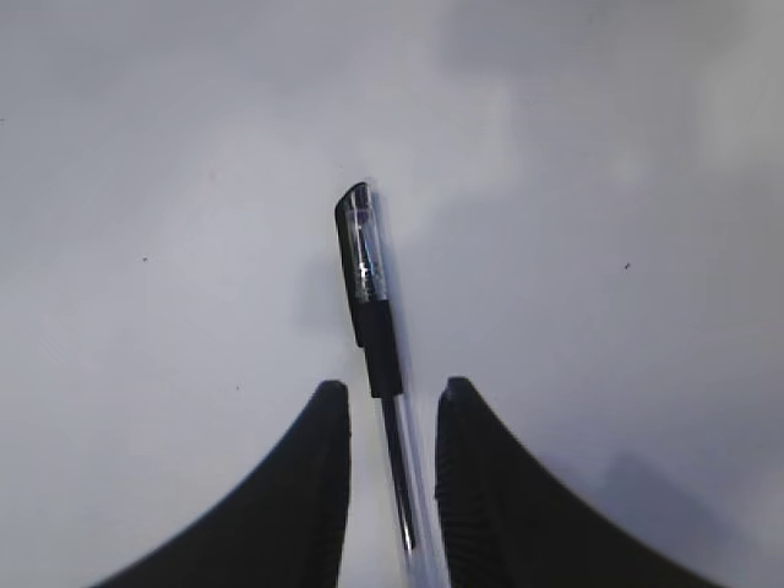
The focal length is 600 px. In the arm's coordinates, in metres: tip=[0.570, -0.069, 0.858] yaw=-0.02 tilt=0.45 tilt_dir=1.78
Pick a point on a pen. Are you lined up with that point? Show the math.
Pen: pixel (374, 331)
Going straight down, the gripper lands at: (408, 351)
Offset right in the picture ≈ -0.010 m
Offset up in the picture ≈ 0.007 m
Picture right, in the arm's axes = (cos(yaw), sin(yaw)) = (cos(-0.02), sin(-0.02)) = (1.000, -0.020)
Picture up, in the arm's axes = (-sin(yaw), cos(yaw)) = (0.020, 1.000)
Move = offset right · picture right + offset up · picture up = -0.010 · (1.000, -0.020) + 0.007 · (0.020, 1.000) = (-0.010, 0.007) m
Target = tip + move = (0.570, -0.069) + (-0.010, 0.007) = (0.560, -0.062) m
Distance to move = √((-0.010)² + 0.007²) = 0.012 m
Lined up (within 0.02 m)? 0.012 < 0.02, so yes
